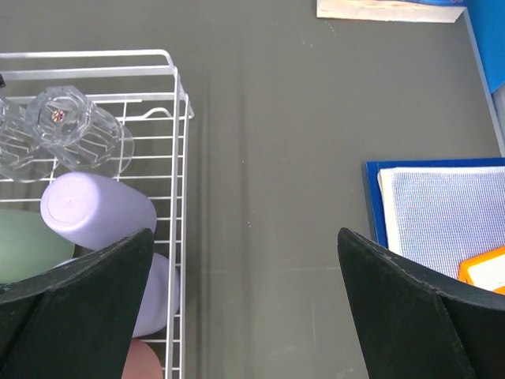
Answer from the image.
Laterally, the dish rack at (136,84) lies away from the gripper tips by 16.8 centimetres to the left.
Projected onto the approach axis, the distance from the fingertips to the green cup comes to 6.7 centimetres.
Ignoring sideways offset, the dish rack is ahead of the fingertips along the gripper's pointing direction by 33.7 centimetres.
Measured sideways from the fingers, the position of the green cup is 20.7 centimetres to the left.
